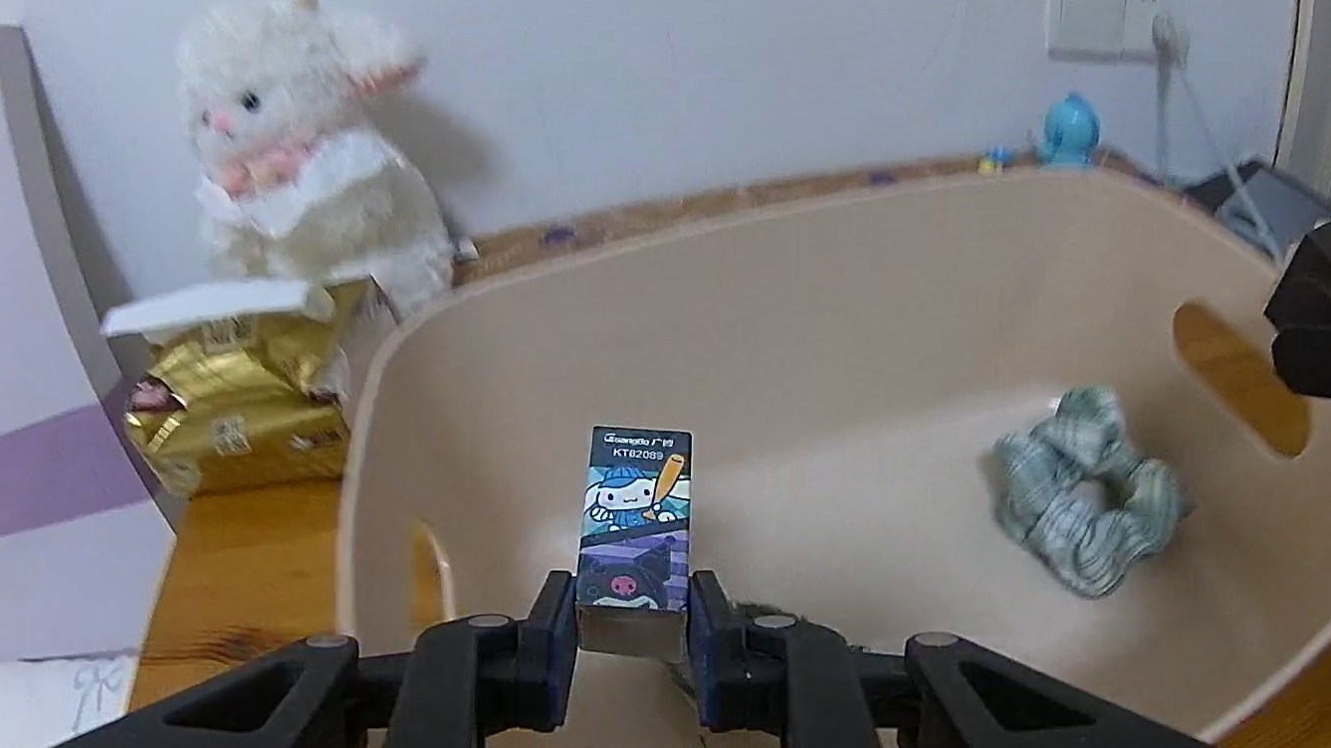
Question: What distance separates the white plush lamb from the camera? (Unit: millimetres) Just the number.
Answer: 350

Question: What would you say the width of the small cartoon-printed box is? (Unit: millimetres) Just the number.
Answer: 21

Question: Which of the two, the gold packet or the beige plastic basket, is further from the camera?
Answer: gold packet

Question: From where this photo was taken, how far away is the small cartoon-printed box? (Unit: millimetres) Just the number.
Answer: 157

